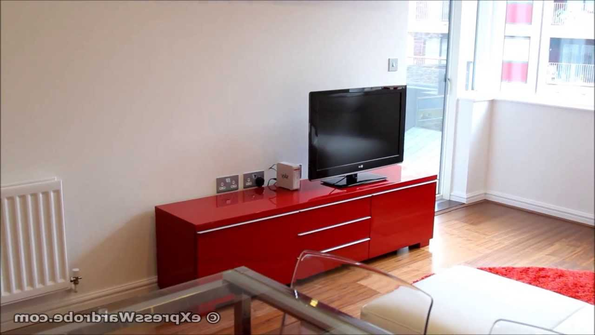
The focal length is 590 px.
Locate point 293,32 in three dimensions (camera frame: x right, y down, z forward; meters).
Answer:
(-0.03, -0.82, 3.57)

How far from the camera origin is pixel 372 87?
3629mm

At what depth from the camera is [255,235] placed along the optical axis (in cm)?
308

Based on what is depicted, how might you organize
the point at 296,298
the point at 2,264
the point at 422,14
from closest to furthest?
the point at 296,298, the point at 2,264, the point at 422,14

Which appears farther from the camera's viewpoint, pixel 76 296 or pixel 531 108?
pixel 531 108

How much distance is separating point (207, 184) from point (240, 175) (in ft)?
0.75

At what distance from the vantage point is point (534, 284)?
340cm

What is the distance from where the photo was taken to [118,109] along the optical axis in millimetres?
2902

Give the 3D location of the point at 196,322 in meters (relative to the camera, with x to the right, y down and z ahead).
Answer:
(-0.25, 0.38, 1.44)

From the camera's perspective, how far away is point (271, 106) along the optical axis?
3.55 m

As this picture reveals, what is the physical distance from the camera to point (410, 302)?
62.5 inches

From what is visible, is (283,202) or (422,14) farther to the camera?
(422,14)

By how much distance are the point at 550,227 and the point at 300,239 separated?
2.25 m

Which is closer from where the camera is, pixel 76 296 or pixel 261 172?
pixel 76 296

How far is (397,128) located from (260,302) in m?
2.50

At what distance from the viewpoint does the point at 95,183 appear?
114 inches

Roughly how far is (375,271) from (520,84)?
3972mm

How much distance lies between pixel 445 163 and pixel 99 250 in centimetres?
318

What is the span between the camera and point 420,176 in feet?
12.9

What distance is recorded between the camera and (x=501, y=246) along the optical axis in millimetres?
4035

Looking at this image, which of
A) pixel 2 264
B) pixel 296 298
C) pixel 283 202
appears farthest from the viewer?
pixel 283 202

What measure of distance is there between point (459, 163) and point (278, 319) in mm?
3856

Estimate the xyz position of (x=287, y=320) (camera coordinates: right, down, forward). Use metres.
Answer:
(-0.02, 0.39, 1.50)
